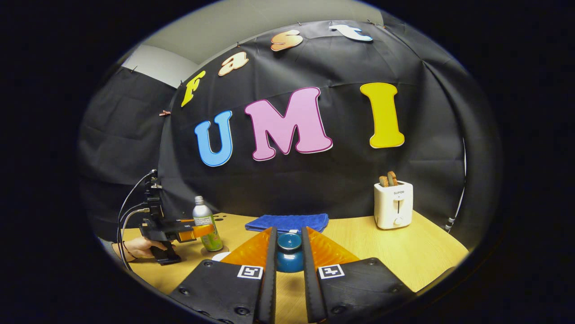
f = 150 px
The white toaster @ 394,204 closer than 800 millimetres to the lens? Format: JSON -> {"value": true}
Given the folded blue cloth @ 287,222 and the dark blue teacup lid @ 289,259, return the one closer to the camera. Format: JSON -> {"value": "dark blue teacup lid"}
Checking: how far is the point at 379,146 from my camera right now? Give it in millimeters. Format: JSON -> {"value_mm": 496}
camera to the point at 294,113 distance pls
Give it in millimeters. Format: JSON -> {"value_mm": 624}
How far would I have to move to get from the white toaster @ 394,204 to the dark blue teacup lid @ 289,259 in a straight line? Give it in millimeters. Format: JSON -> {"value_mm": 416}
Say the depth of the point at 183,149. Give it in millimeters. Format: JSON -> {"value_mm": 957}
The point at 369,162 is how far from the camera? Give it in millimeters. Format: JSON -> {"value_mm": 534}
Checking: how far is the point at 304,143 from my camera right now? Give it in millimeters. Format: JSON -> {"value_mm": 626}
